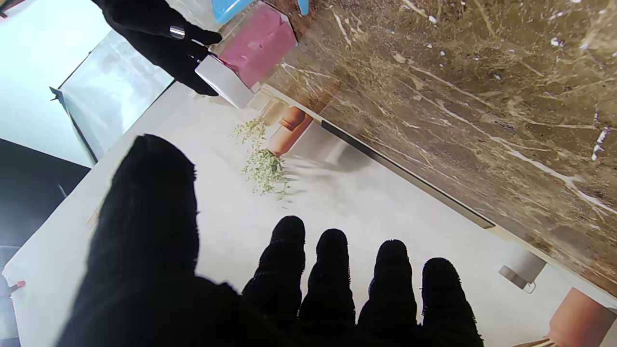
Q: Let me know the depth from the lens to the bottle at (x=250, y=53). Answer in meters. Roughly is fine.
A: Close to 0.34 metres.
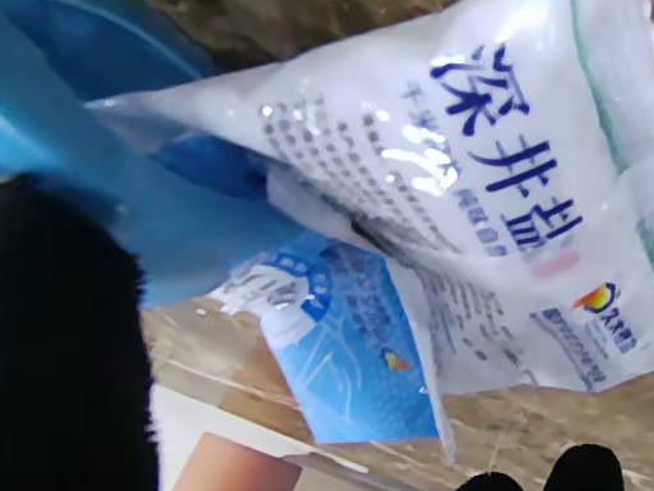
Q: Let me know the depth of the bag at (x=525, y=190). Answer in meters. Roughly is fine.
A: Close to 0.12 metres.
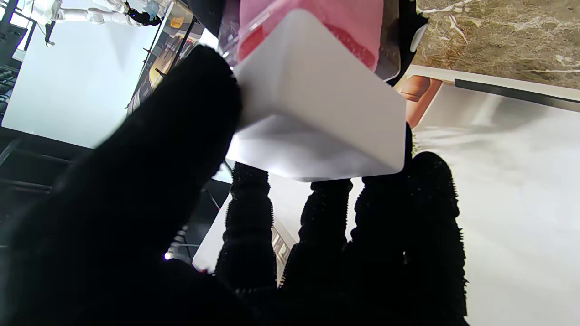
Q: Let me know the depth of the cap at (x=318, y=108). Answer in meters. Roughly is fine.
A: Close to 0.08 metres.
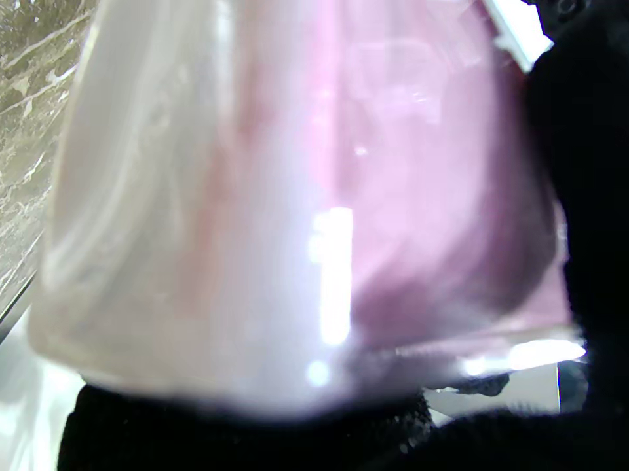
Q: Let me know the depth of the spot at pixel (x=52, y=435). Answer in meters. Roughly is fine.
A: Close to 0.47 metres.
